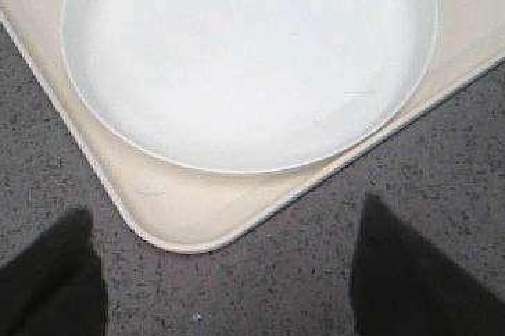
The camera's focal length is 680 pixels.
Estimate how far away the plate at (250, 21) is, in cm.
33.2
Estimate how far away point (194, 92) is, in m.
0.33
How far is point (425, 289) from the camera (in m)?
0.09
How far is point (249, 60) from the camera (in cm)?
34.0
